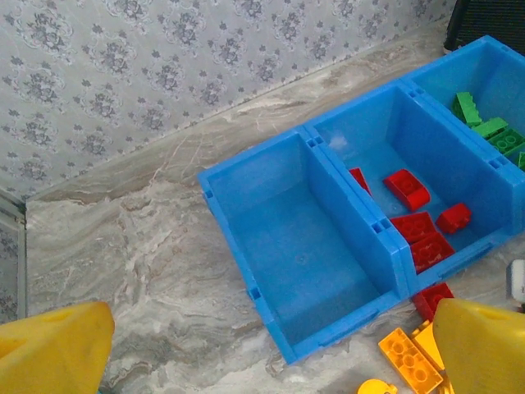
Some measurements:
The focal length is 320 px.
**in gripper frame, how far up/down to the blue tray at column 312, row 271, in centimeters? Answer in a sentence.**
The up/down offset of the blue tray at column 312, row 271 from the tool axis, in the gripper's own frame, is 20.4 cm down.

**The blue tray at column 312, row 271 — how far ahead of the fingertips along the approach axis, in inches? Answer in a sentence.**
The along-axis distance from the fingertips to the blue tray at column 312, row 271 works out to 11.0 in.

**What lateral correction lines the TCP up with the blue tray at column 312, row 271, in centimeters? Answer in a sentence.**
Compared with the fingertips, the blue tray at column 312, row 271 sits off to the side by 5.7 cm to the right.

